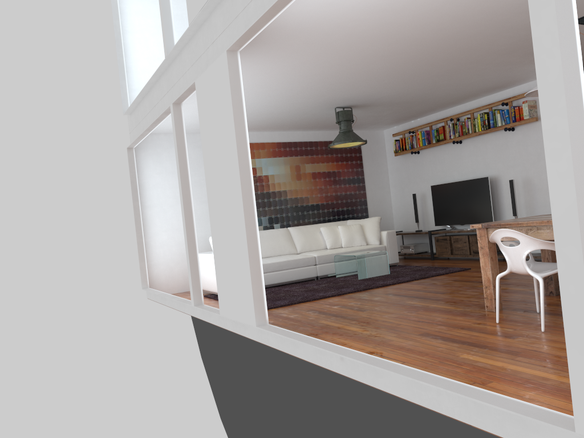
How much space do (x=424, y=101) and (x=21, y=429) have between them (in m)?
7.19

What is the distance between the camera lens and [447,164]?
8.59m

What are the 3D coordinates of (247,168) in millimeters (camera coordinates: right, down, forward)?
(-335, -383, 3833)

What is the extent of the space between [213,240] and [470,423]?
2.83m

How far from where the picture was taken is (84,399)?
24.2 ft

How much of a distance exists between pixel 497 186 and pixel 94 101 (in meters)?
6.78

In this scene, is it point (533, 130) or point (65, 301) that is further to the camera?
point (65, 301)

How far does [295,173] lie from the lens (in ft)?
29.5

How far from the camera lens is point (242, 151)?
3822mm

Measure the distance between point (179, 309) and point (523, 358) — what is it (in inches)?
164

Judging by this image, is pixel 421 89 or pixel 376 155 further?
pixel 376 155

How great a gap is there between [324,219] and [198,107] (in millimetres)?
5040

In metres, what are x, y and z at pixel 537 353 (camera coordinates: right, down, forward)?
(1.44, 0.79, 2.97)

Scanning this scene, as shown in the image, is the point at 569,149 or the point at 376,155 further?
the point at 376,155

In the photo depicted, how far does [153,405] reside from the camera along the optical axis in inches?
309

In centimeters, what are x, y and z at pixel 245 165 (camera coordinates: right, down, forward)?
(-35, -40, 383)

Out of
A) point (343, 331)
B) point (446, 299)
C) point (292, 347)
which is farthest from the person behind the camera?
point (446, 299)

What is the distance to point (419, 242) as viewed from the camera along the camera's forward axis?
9.39m

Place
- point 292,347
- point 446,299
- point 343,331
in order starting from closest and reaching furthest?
point 292,347, point 343,331, point 446,299

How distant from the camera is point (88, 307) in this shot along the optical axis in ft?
26.9

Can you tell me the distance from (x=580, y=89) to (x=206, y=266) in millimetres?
5981

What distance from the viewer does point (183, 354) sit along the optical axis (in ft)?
28.3

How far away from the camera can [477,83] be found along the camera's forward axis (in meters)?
6.85
